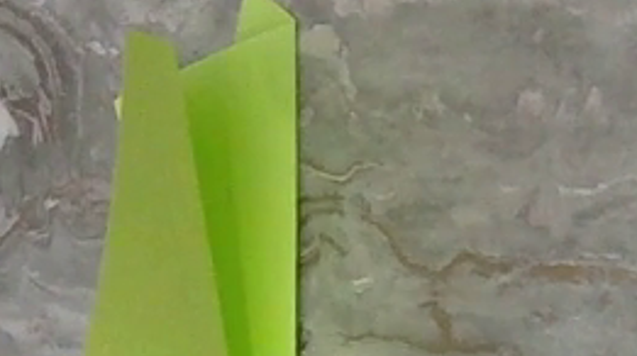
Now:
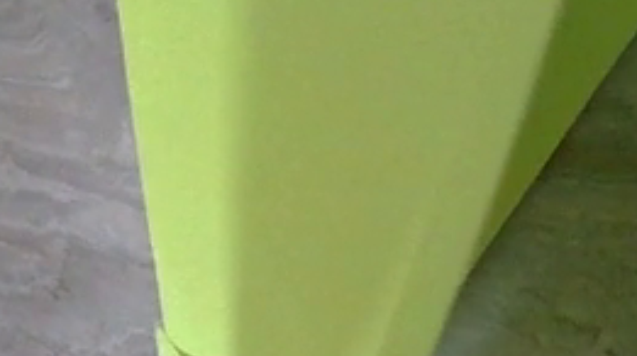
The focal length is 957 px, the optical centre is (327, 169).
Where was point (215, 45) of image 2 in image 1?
[287, 288]
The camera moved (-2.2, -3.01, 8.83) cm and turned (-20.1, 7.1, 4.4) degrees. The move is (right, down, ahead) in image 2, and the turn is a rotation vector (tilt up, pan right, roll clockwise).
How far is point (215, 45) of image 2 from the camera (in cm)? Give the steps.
Match in image 1: (287, 288)
Lens distortion: small
With the camera's turn undone = (287, 288) rotated by (20.1, -7.1, -4.4) degrees = (160, -45)
Parallax in y = -45 − 45 = -90 px
Pixels from centre = -45 − 169 = -214 px
Depth = (focal length × move down − pixels from centre × move ahead) ÷ parallax = (957 × (-3.01) − (-214) × 8.83) ÷ (-90) = (-2880.57 − (-1889.62)) ÷ (-90) = -990.95 ÷ (-90) = 11.0 cm
